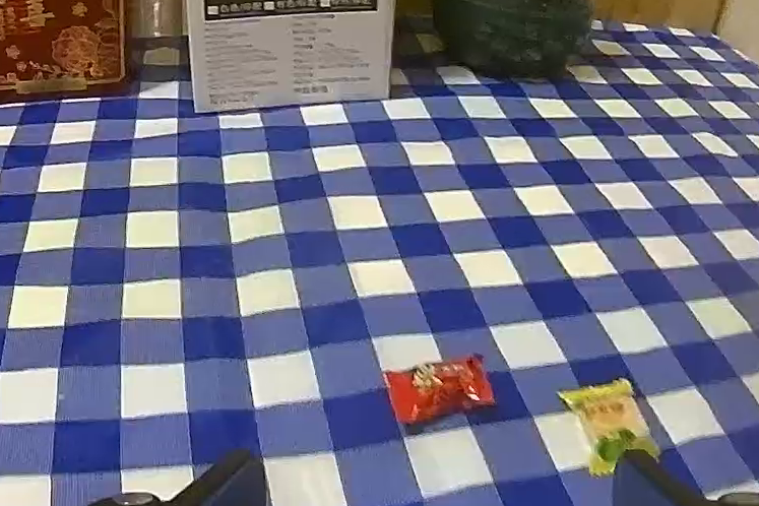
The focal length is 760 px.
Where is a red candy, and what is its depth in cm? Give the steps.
Pixel: (439, 390)
Opposite edges: (390, 400), (489, 381)
Apparent span = sqrt((489 - 390)^2 + (400 - 381)^2) = 101 px
Actual span ≈ 4.0 cm
Depth = focal length * actual span / apparent span = 760 * 4.0 / 101 = 30.1 cm
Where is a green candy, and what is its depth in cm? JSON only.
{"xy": [609, 423], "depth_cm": 29.9}
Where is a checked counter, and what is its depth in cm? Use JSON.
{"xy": [55, 286], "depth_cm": 33.0}
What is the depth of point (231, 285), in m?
0.352
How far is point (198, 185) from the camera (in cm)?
41.2
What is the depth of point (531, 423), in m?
0.307
